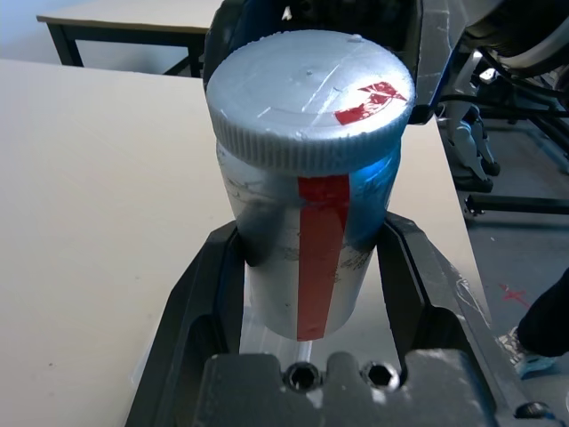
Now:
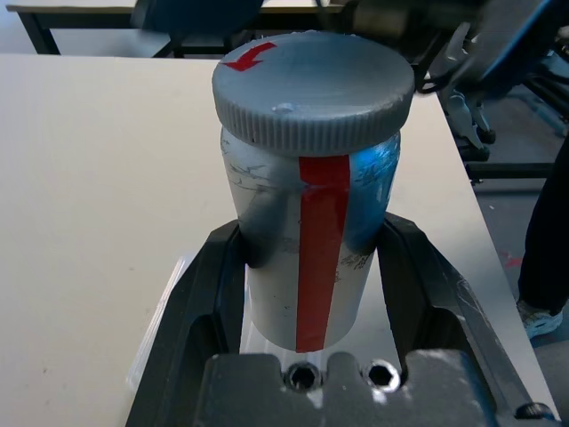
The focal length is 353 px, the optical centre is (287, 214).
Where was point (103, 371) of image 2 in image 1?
[101, 371]
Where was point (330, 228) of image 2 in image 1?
moved
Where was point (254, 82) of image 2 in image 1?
moved
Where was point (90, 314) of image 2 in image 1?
[93, 316]
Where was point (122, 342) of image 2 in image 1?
[121, 344]
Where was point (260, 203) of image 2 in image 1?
moved
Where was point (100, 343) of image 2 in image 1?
[100, 344]
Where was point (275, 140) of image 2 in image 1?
moved
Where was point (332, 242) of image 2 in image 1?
moved
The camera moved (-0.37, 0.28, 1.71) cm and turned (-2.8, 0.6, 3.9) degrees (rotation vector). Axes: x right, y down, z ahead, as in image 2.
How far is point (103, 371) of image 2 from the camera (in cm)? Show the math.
Same point in image 1: (101, 371)
Lens distortion: small
Without the rotation = (101, 371) rotated by (2.8, -0.6, -3.9) degrees = (111, 364)
Disparity in x = 111 − 103 = 8 px, too small to triangulate
Depth by eye ≈ 22.5 cm
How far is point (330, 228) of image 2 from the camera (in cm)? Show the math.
Same point in image 1: it moved, so can't triangulate
Depth by eye ≈ 9.4 cm
